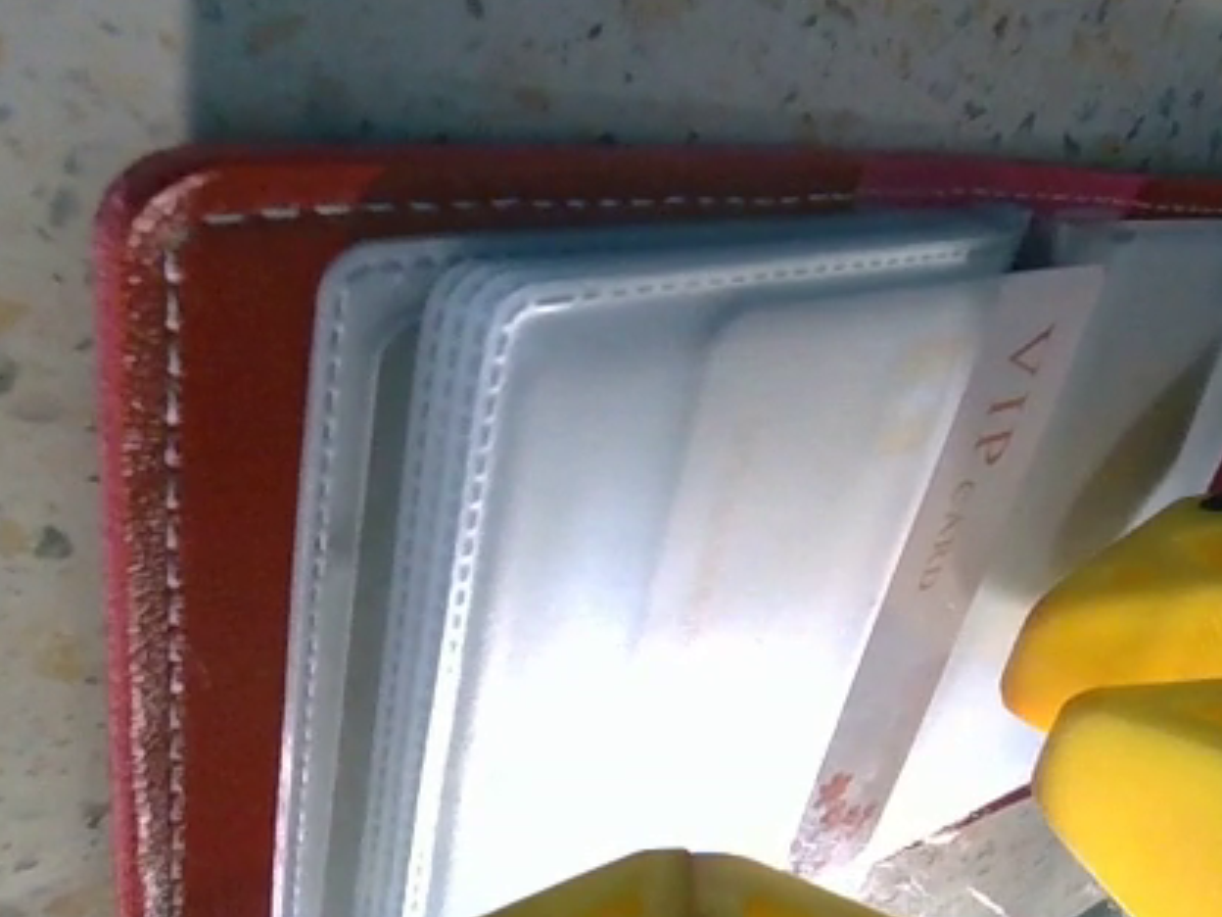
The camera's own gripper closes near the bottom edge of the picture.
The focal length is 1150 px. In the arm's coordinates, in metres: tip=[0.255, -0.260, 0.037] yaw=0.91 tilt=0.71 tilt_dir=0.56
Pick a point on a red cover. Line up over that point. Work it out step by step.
Red cover: pixel (218, 239)
Going straight down, the gripper lands at: (583, 793)
Offset right in the image ≈ -0.015 m
Offset up in the image ≈ 0.057 m
Image right, in the arm's axes = (cos(yaw), sin(yaw)) = (cos(0.91), sin(0.91)) = (0.614, 0.790)
Image up, in the arm's axes = (-sin(yaw), cos(yaw)) = (-0.790, 0.614)
Move = offset right · image right + offset up · image up = -0.015 · (0.614, 0.790) + 0.057 · (-0.790, 0.614) = (-0.054, 0.023) m
Goal = tip + move = (0.255, -0.260) + (-0.054, 0.023) = (0.201, -0.237) m
Length of the move = √((-0.054)² + 0.023²) = 0.059 m
Lined up before moving (within 0.02 m)? 0.059 ≥ 0.02, so no
